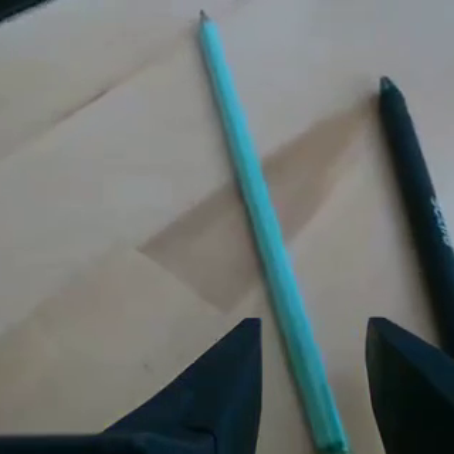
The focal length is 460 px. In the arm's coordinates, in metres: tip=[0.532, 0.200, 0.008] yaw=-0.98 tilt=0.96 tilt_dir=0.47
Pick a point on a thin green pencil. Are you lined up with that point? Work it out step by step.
Thin green pencil: at (266, 247)
Going straight down, the gripper lands at: (310, 342)
Error right in the image ≈ -0.012 m
Error up in the image ≈ 0.026 m
Image right, in the arm's axes = (cos(yaw), sin(yaw)) = (cos(-0.98), sin(-0.98)) = (0.557, -0.830)
Image up, in the arm's axes = (-sin(yaw), cos(yaw)) = (0.830, 0.557)
Move = error right × image right + error up × image up = -0.012 × (0.557, -0.830) + 0.026 × (0.830, 0.557) = (0.015, 0.024) m
Goal = tip + move = (0.532, 0.200) + (0.015, 0.024) = (0.547, 0.224) m
Distance to move = √(0.015² + 0.024²) = 0.028 m
Lined up (within 0.02 m)? 0.028 ≥ 0.02, so no
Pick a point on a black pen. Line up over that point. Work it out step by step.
Black pen: at (429, 229)
Going straight down, the gripper lands at: (310, 342)
Error right in the image ≈ 0.037 m
Error up in the image ≈ 0.038 m
Image right, in the arm's axes = (cos(yaw), sin(yaw)) = (cos(-0.98), sin(-0.98)) = (0.557, -0.830)
Image up, in the arm's axes = (-sin(yaw), cos(yaw)) = (0.830, 0.557)
Move = error right × image right + error up × image up = 0.037 × (0.557, -0.830) + 0.038 × (0.830, 0.557) = (0.052, -0.010) m
Goal = tip + move = (0.532, 0.200) + (0.052, -0.010) = (0.584, 0.190) m
Distance to move = √(0.052² + (-0.010)²) = 0.053 m
Already lined up (within 0.02 m)? 0.053 ≥ 0.02, so no
